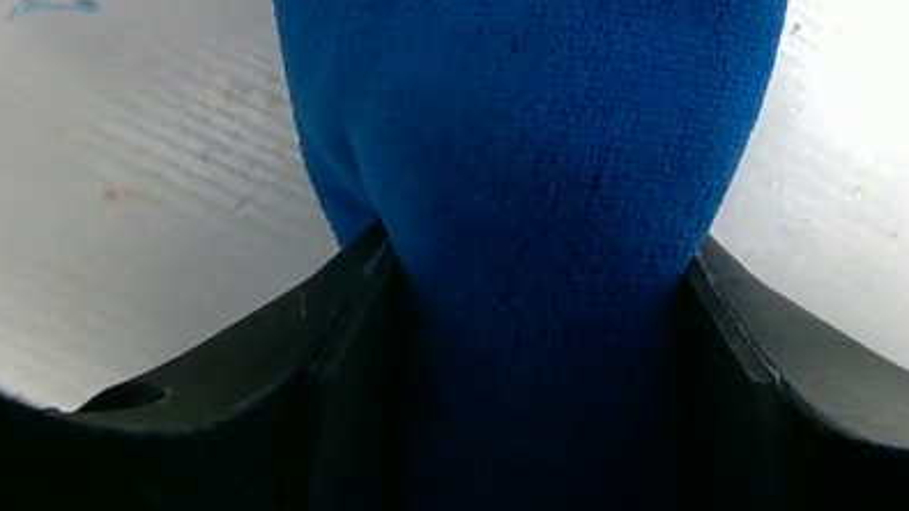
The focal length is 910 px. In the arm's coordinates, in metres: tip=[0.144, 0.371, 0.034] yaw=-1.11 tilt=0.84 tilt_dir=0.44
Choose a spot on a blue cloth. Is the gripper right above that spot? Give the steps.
Blue cloth: pixel (532, 14)
Spot straight below the gripper: (539, 231)
Error right in the picture ~ -0.001 m
Error up in the picture ~ 0.032 m
Picture right, in the arm's axes = (cos(yaw), sin(yaw)) = (cos(-1.11), sin(-1.11)) = (0.445, -0.896)
Picture up, in the arm's axes = (-sin(yaw), cos(yaw)) = (0.896, 0.445)
Move = error right * picture right + error up * picture up = -0.001 * (0.445, -0.896) + 0.032 * (0.896, 0.445) = (0.028, 0.015) m
Goal = tip + move = (0.144, 0.371) + (0.028, 0.015) = (0.172, 0.386) m
Distance to move = sqrt(0.028**2 + 0.015**2) = 0.032 m
Lined up (within 0.02 m)? 0.032 >= 0.02, so no
